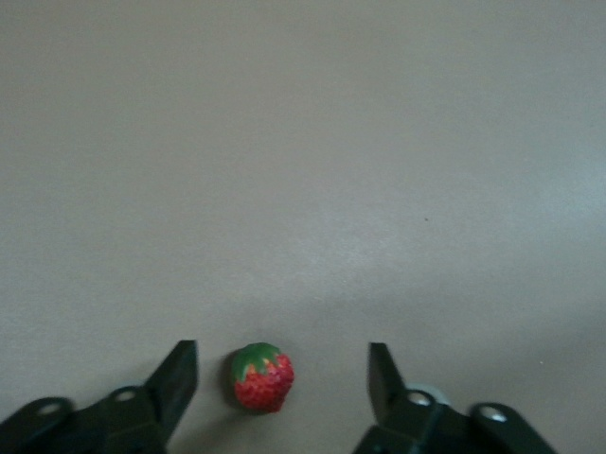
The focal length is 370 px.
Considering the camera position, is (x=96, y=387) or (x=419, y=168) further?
(x=419, y=168)

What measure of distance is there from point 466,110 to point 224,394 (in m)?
0.289

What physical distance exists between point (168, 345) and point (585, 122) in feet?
1.415

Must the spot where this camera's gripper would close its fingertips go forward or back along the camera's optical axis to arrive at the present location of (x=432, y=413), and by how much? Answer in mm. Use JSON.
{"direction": "back", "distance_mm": 61}

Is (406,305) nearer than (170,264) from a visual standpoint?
No

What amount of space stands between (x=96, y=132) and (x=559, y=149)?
0.382 m

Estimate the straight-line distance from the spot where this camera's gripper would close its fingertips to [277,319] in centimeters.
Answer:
5.0

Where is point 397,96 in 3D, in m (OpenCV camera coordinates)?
(0.073, -0.108, 0.291)

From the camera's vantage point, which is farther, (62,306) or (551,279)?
(551,279)

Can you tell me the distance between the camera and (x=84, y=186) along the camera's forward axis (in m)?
0.198

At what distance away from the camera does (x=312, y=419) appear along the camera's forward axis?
0.669 ft

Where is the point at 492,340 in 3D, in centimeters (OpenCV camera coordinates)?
(13.2, 7.8, 25.7)

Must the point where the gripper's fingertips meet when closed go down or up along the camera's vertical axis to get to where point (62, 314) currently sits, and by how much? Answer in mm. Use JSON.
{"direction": "up", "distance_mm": 21}

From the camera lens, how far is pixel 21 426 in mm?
95

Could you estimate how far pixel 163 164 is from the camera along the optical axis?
0.215 metres

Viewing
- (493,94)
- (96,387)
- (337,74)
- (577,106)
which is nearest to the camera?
(96,387)

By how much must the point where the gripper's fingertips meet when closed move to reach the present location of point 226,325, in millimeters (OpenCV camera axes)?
(-33, -10, 38)

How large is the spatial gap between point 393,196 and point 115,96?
190 mm

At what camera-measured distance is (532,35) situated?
14.89 inches

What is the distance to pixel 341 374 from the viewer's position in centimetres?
21.6

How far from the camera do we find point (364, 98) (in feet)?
0.914

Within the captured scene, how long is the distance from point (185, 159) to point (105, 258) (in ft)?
0.236

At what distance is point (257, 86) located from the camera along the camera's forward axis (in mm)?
250

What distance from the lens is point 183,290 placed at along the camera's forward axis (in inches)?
7.87

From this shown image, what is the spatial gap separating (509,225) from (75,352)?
306 mm

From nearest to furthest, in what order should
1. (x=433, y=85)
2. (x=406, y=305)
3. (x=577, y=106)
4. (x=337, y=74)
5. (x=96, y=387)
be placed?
(x=96, y=387), (x=406, y=305), (x=337, y=74), (x=433, y=85), (x=577, y=106)

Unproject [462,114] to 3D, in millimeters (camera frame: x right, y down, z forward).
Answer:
(133, -99, 310)
